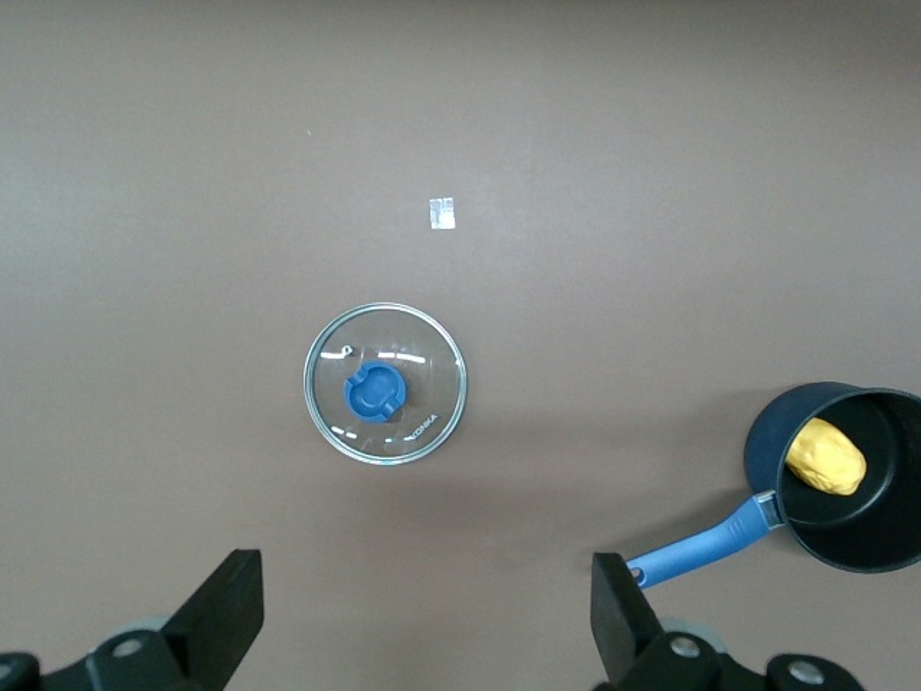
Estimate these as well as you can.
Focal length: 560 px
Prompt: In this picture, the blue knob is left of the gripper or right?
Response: Left!

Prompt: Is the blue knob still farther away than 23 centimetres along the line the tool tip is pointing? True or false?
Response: True.

